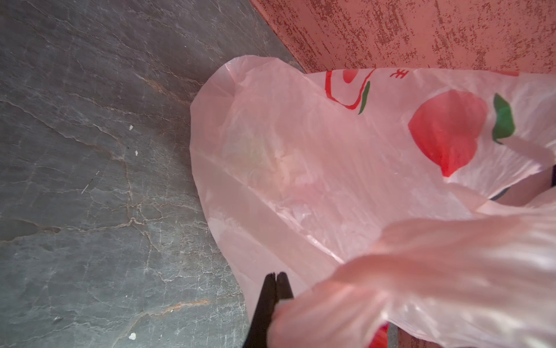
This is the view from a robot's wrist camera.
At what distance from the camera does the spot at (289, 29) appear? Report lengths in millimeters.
Roughly 479 millimeters.
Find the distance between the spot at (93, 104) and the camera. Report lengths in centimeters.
21.4 centimeters.
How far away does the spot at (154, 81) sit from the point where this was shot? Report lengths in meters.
Roughly 0.261 meters from the viewpoint.
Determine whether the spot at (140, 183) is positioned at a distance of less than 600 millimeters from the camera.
yes
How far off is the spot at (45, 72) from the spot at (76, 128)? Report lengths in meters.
Around 0.055 meters.
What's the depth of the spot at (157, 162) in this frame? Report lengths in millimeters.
It's 247 millimeters away.
